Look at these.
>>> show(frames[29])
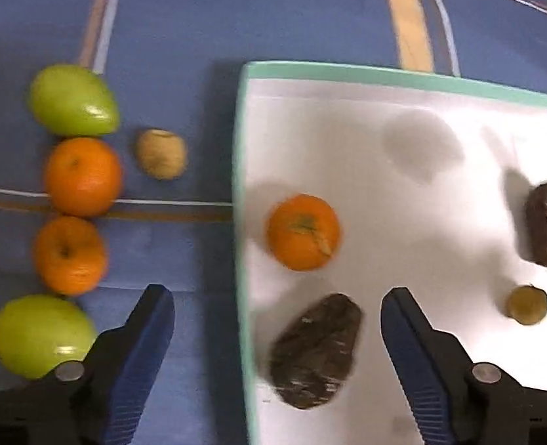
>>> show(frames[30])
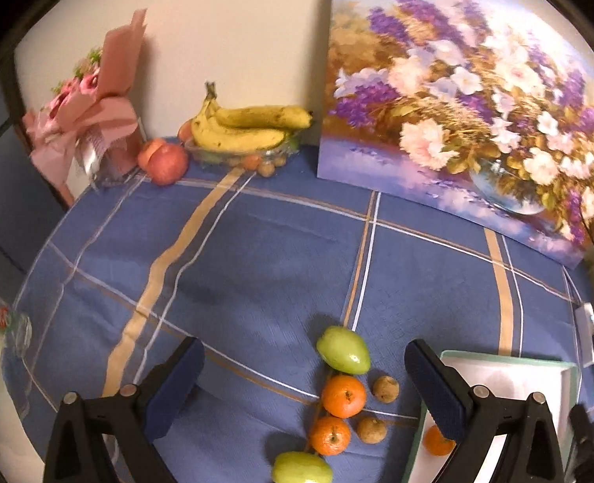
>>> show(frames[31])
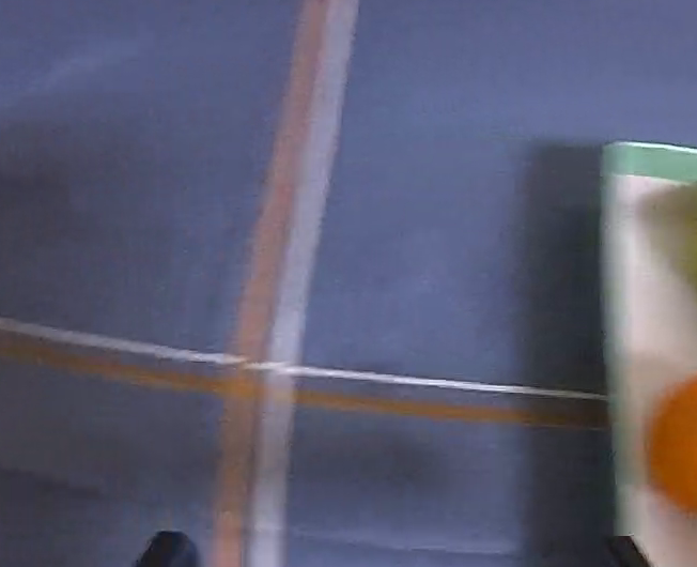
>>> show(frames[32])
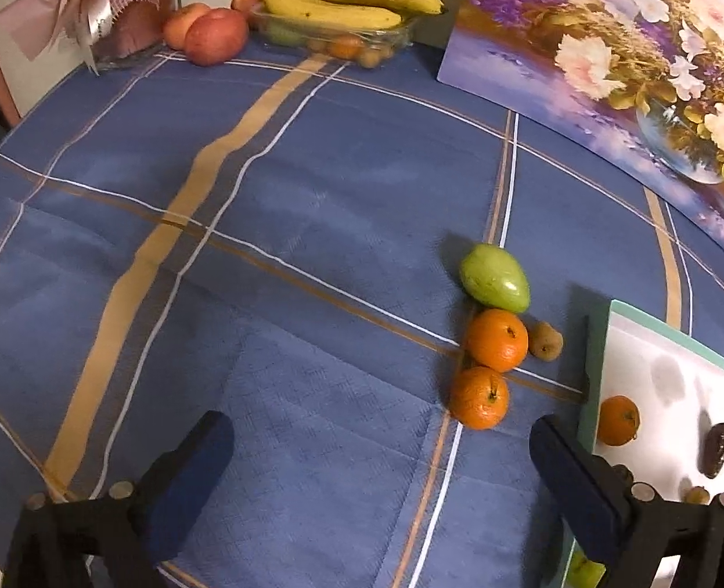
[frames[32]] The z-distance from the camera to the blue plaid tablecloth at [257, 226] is 23.8 centimetres.
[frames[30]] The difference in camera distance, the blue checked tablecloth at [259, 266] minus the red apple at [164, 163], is -7.8 centimetres.
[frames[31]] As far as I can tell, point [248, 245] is 19.4 centimetres from the camera.
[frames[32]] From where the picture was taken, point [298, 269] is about 22.9 centimetres away.
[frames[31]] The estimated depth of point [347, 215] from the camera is 19.8 centimetres.
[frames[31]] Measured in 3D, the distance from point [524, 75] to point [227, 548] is 18.4 centimetres.
